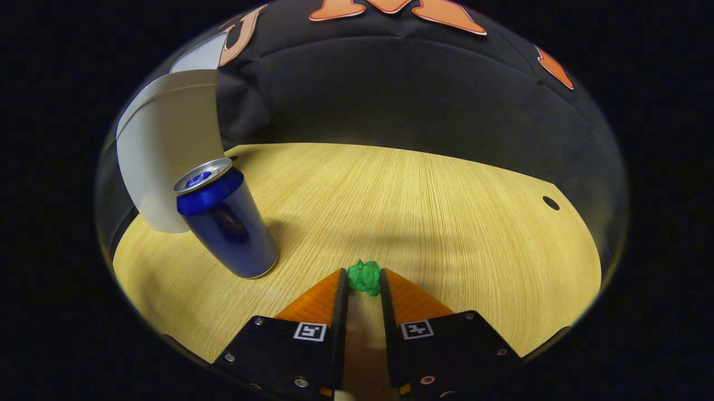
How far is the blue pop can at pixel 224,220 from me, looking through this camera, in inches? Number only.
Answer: 3.7
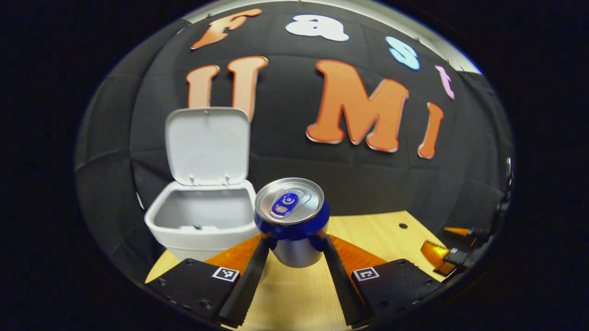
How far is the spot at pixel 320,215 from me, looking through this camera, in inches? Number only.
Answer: 3.8
